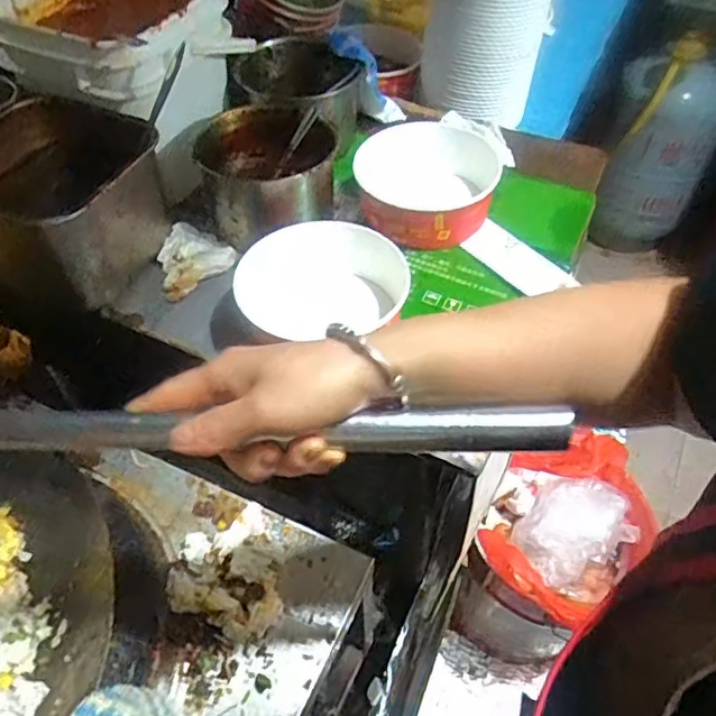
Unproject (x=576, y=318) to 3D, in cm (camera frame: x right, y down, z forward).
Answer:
(11.5, -2.1, 33.8)

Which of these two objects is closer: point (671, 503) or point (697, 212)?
point (671, 503)

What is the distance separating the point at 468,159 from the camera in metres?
0.712

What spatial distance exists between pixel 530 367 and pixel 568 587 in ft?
2.489

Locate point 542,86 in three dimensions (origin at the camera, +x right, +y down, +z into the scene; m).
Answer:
(0.323, -0.475, 1.123)

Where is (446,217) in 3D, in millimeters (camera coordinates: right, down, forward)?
(88, -141, 642)

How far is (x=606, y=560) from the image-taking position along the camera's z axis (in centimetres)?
100.2

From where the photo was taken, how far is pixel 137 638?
1.701ft

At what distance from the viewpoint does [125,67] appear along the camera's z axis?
581 mm

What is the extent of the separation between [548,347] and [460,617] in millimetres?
896

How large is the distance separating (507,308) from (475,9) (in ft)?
2.278

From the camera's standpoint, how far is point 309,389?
318 millimetres

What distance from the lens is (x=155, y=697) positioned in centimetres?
44.5

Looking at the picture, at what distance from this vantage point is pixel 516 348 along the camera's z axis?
13.11 inches

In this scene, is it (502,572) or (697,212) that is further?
(697,212)

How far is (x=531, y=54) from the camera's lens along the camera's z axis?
102.7cm

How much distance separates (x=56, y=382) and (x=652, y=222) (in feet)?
4.310

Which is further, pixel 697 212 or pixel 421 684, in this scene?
pixel 697 212

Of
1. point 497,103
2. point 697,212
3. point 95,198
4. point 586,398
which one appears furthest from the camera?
point 697,212

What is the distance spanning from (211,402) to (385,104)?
56.0 centimetres

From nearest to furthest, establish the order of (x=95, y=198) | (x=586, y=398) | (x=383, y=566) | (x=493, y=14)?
(x=586, y=398) < (x=95, y=198) < (x=493, y=14) < (x=383, y=566)

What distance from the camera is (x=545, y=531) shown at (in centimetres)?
96.4

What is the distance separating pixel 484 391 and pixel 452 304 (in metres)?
0.309
